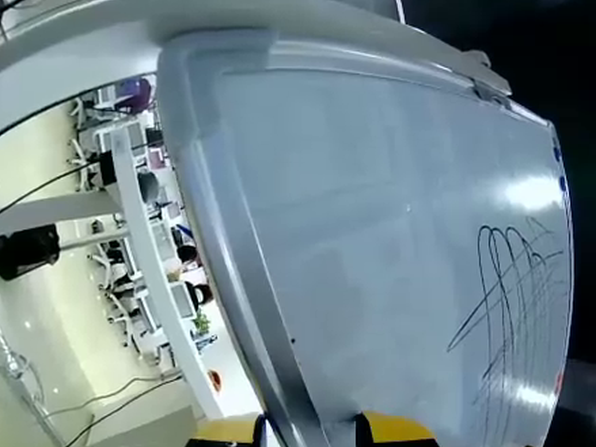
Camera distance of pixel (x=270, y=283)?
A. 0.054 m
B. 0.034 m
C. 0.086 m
C. 0.086 m
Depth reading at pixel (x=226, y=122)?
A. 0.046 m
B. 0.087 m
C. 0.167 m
B. 0.087 m
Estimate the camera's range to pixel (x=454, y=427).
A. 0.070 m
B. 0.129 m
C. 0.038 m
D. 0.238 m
B. 0.129 m
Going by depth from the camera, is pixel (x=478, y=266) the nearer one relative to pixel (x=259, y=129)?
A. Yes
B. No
B. No
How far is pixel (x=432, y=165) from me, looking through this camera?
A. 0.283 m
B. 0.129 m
B. 0.129 m
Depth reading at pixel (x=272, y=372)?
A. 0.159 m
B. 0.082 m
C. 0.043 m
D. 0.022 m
B. 0.082 m
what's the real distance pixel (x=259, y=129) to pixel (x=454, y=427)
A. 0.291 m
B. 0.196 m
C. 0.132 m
B. 0.196 m
